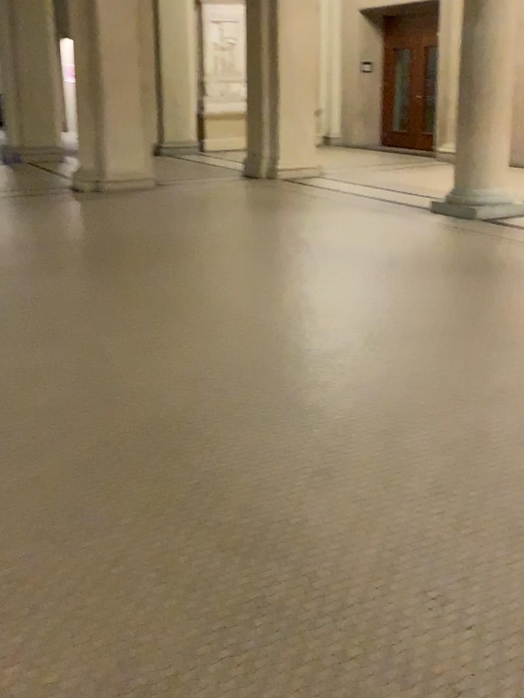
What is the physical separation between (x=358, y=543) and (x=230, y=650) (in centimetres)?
68

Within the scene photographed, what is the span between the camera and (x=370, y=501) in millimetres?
3189

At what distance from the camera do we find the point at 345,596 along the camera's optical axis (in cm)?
263

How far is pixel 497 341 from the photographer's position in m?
4.95

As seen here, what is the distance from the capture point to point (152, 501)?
3.20 metres

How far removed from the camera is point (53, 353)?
15.9ft

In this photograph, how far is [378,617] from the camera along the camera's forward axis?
2.54 metres

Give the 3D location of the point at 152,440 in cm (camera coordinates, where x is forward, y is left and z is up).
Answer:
(373, 46, -38)

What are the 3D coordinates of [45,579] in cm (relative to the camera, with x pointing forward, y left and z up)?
(272, 66, -70)

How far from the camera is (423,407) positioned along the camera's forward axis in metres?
4.04

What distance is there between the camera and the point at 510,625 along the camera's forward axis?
98.3 inches

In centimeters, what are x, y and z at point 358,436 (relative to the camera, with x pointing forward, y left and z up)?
(374, -41, -37)

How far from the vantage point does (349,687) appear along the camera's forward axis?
7.43 feet
